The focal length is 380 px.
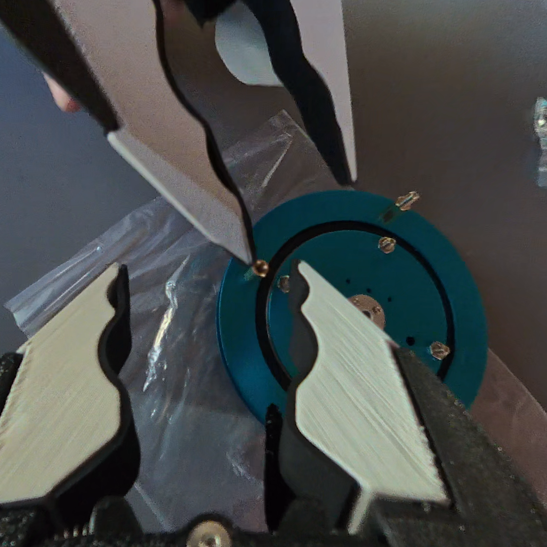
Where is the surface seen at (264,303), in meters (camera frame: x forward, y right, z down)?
(0.162, -0.006, 0.014)

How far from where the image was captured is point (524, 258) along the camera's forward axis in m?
0.23

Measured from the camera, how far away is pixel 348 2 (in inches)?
10.00

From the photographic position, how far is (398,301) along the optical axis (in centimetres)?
17.9

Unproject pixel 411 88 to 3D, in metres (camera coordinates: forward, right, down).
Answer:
(0.249, 0.077, -0.107)

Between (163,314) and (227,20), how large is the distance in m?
0.12

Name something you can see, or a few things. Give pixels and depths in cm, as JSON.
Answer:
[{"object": "plate", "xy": [412, 290], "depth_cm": 18.2}]

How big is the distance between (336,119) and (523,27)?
0.23 m

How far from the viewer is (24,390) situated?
2.78 inches

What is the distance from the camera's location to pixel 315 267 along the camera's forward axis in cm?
17.3

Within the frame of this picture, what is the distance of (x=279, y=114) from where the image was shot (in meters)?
0.22

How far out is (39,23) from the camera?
0.09m

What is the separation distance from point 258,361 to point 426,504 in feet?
0.32

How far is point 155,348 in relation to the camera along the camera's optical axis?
16.6 centimetres

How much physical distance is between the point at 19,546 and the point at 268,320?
12.1cm
